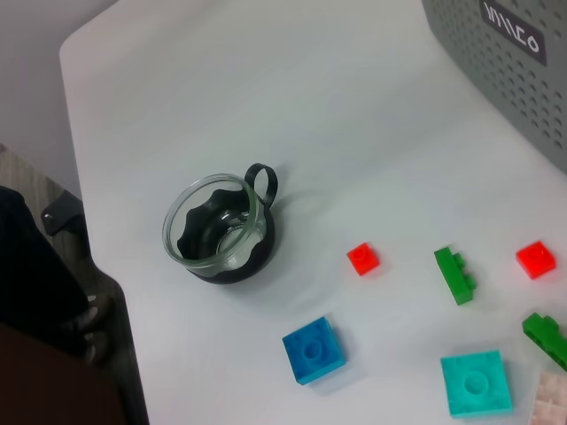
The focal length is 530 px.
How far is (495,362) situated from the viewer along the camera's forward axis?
0.289m

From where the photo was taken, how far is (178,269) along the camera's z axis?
432 millimetres

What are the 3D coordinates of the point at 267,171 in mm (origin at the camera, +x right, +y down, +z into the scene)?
(-17, -34, 410)

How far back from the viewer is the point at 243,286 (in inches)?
15.60

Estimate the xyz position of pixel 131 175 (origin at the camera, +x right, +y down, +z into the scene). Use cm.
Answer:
(-15.1, -3.8, 51.8)

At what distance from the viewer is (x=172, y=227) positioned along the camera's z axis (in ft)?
1.270

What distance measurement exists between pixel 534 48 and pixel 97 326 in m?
1.371

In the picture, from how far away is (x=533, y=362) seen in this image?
291 mm

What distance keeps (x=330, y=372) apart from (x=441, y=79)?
0.237m

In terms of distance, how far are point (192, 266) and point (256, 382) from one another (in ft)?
0.288

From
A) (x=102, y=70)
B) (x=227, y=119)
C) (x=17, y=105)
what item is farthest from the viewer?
(x=17, y=105)

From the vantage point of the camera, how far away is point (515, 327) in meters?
0.304

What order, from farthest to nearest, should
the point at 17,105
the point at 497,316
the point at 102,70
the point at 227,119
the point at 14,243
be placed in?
the point at 14,243
the point at 17,105
the point at 102,70
the point at 227,119
the point at 497,316

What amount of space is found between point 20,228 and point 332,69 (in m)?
1.027

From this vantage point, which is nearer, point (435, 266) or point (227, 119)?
point (435, 266)

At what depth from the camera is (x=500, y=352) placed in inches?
11.82

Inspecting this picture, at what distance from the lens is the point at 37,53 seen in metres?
0.750

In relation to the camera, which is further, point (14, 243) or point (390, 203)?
point (14, 243)

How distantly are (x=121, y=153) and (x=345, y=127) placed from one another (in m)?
0.240

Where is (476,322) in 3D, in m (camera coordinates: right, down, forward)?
(0.109, 0.063, 0.314)

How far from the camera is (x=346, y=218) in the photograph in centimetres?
38.8

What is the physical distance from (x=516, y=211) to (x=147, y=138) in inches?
13.90

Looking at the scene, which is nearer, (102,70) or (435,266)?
(435,266)
